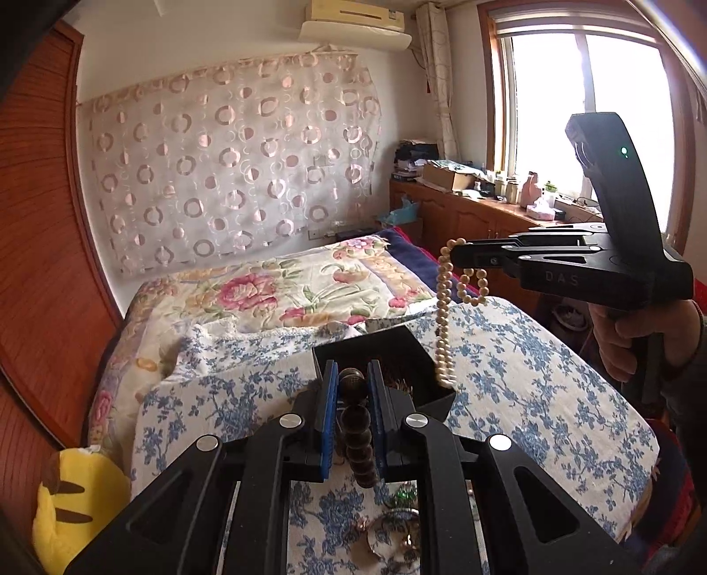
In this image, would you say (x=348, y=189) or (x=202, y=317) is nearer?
(x=202, y=317)

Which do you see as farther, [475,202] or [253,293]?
[475,202]

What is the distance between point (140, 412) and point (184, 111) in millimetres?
1946

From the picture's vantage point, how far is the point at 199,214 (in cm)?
168.0

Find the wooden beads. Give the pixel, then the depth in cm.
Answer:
(358, 437), 11.4 cm

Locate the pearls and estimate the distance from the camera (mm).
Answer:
(442, 303), 218 mm

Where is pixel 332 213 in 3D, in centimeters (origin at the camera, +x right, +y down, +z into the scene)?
(-16.6, -70.6, 211.4)

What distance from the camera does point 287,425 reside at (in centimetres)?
7.6

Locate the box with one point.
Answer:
[397,354]

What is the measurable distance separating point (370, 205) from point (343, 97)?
3.108 ft

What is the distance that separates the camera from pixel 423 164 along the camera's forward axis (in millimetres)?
1777

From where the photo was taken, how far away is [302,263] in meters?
1.310

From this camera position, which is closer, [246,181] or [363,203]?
[246,181]

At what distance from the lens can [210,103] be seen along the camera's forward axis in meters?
1.310

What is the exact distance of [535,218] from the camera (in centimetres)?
117.7

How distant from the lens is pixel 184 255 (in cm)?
176.1

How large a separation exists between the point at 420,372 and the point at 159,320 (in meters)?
1.016

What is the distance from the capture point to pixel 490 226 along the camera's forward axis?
4.628ft

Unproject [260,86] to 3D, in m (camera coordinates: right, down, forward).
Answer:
(-0.649, -1.508, 1.393)

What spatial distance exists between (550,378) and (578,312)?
150.1 cm
